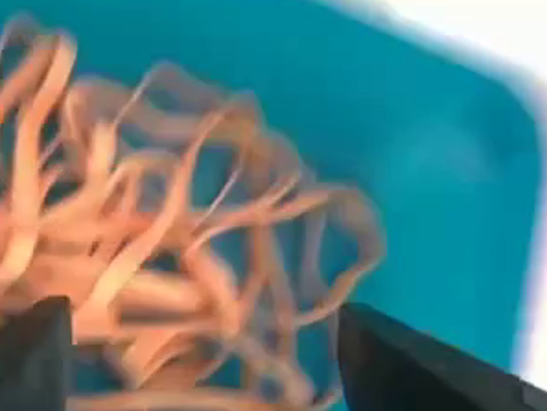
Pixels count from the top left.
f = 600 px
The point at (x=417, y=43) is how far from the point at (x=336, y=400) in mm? Just about 112 mm.
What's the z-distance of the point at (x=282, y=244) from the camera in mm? It's about 197 mm away.
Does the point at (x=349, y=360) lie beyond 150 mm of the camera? nope
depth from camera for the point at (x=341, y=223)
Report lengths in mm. About 208 mm.
